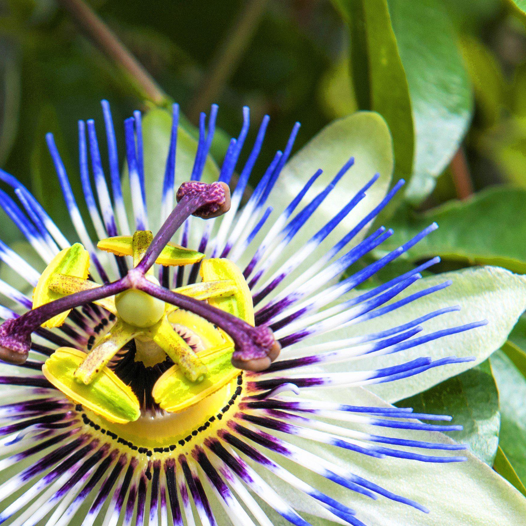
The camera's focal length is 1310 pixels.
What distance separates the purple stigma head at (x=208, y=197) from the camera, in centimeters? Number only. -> 13.8
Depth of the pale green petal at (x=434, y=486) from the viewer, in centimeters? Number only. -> 13.7
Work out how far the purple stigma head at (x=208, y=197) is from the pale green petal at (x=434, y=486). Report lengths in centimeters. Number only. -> 3.9
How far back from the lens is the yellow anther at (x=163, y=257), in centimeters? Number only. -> 14.2
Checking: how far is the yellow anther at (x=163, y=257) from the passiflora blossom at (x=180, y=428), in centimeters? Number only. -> 1.9
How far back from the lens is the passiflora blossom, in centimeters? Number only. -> 14.8
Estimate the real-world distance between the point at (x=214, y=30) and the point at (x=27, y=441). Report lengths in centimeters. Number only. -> 10.5
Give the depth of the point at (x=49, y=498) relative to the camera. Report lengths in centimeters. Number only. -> 14.2
